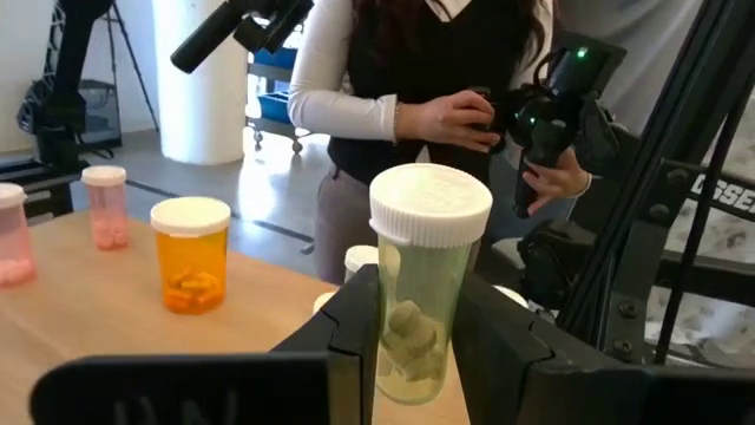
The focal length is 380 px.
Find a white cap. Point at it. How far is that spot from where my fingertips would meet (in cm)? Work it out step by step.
Where the fingertips would meet: at (416, 284), depth ≈ 11.0 cm
White cap: at (431, 202), depth ≈ 8.3 cm
Ahead = object depth − fingertip depth = 8.3 − 11.0 = -2.7 cm
Right of the fingertips ≈ 0.1 cm
Down from the fingertips ≈ -2.2 cm
Total distance = √(ahead² + right² + down²) = √((-2.7)² + 0.1² + (-2.2)²) = 3.5 cm
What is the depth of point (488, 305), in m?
0.078
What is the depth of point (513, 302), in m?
0.079
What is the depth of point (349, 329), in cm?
6.7
